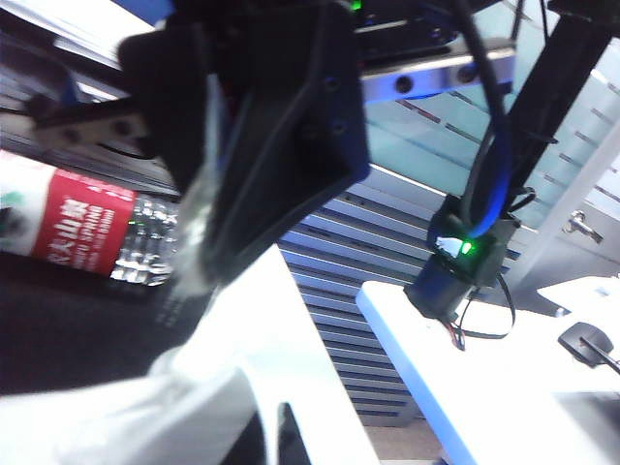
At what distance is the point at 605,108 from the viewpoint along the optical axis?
107.0 cm

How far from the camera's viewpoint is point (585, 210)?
1.242 metres

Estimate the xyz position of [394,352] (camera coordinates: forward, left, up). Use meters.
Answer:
(0.449, -0.078, -0.121)

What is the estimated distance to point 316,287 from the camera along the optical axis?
1052 mm

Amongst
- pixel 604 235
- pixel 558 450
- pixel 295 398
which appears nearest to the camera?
pixel 295 398

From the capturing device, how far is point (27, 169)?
0.907 feet

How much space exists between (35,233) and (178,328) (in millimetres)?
108

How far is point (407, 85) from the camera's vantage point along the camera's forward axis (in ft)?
0.477

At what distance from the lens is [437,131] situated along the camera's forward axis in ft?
3.037

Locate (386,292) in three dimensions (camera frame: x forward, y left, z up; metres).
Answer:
(0.530, -0.082, -0.070)

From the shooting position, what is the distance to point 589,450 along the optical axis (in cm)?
43.1

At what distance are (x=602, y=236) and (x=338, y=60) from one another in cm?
146.6

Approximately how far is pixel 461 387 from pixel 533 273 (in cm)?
101.7

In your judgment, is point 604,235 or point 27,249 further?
point 604,235

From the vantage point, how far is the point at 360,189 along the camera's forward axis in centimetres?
94.4

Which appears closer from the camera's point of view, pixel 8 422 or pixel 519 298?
pixel 8 422

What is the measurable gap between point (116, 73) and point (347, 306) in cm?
83.0

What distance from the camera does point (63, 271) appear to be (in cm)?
30.4

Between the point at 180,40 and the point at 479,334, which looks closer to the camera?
the point at 180,40

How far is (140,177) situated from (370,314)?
0.290 meters

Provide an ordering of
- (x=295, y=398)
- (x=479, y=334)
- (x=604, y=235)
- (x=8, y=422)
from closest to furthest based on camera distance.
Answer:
1. (x=8, y=422)
2. (x=295, y=398)
3. (x=479, y=334)
4. (x=604, y=235)

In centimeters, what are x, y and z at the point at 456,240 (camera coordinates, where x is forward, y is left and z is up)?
(46.8, -14.7, -0.7)

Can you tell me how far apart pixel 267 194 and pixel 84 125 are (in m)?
0.090
